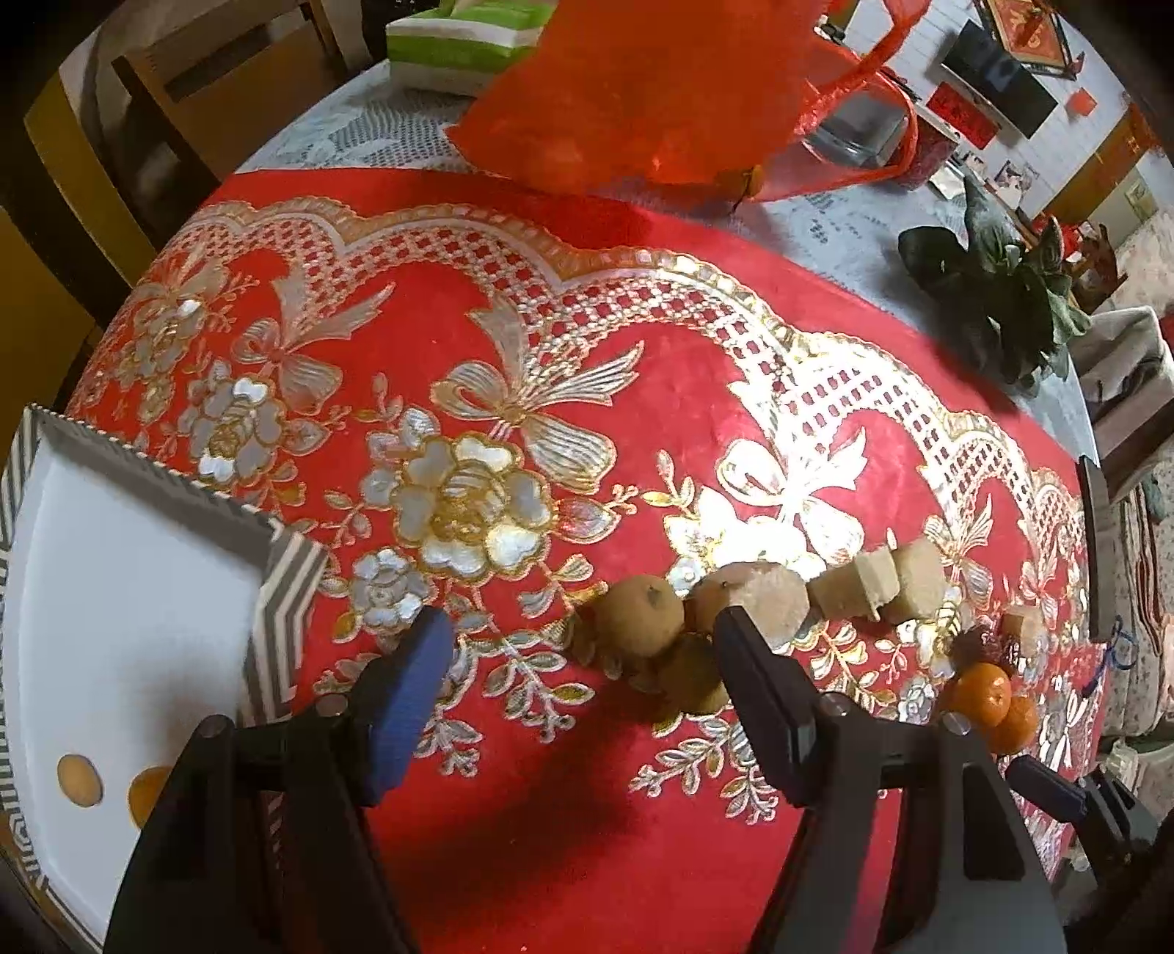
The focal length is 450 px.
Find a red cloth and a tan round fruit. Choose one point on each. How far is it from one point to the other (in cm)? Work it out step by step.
Red cloth: at (523, 842), depth: about 11.2 cm
Tan round fruit: at (637, 614), depth: about 11.8 cm
Difference across the image: about 8.6 cm
Depth difference = 11.8 - 11.2 = 0.6 cm
Distance = sqrt(difference across the image^2 + depth difference^2) = sqrt(8.6^2 + 0.6^2) = 8.6 cm
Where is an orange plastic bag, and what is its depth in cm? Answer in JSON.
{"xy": [629, 117], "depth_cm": 14.4}
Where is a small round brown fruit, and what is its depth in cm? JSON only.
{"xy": [687, 674], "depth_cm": 11.9}
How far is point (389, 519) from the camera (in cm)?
13.7
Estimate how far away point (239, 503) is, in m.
0.094
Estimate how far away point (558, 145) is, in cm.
16.5
